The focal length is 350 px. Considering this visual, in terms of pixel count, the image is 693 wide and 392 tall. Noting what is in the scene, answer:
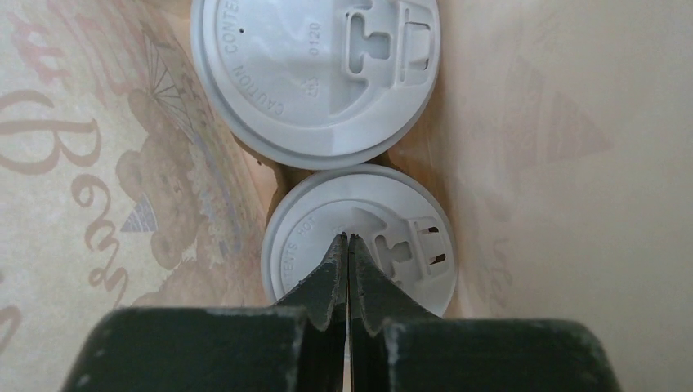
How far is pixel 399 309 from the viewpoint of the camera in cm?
7.6

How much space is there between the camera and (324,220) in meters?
0.160

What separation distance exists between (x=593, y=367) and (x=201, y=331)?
36 millimetres

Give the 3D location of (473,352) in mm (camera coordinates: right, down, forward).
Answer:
(11, 14, 32)

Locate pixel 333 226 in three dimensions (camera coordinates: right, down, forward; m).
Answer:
(-0.009, 0.012, 0.160)

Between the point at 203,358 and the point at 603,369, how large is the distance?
0.036m

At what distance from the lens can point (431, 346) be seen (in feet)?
0.105

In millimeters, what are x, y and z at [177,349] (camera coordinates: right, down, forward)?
(-16, 14, 32)

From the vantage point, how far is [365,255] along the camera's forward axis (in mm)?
116

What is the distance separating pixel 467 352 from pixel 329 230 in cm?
13.0

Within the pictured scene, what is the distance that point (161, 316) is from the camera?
0.034 metres

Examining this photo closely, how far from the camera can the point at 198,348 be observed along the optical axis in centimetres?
3.2

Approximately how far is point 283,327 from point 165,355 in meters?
0.011

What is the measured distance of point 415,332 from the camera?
0.108 feet

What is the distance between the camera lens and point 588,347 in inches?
1.28

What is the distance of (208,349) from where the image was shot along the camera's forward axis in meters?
0.032
